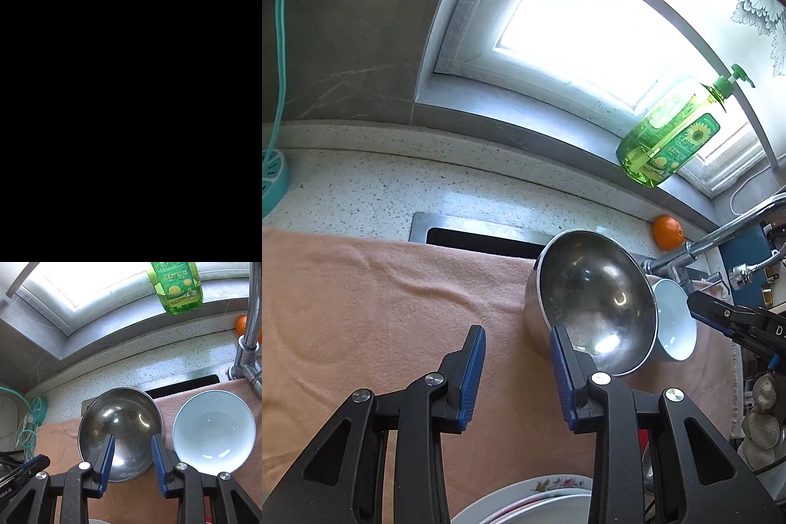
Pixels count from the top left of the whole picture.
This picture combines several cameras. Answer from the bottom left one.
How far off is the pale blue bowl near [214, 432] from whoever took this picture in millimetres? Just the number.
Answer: 176
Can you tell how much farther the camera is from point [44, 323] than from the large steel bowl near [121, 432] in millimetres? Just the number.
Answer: 132
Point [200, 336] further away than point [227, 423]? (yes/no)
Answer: Yes.
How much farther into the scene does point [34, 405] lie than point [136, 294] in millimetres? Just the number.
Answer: 170
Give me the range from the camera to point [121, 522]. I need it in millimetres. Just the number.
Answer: 197
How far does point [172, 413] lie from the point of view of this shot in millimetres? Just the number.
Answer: 245
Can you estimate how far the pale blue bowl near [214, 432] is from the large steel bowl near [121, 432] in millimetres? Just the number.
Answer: 143
